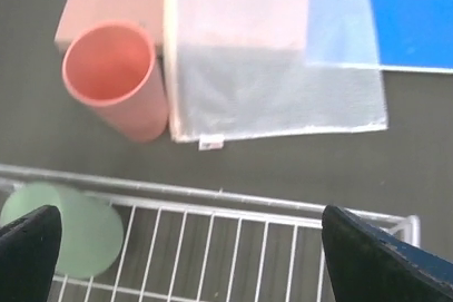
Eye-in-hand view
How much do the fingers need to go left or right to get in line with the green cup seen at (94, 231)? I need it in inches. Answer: left 3.4
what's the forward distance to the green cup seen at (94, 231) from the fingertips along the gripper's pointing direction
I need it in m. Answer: 0.109
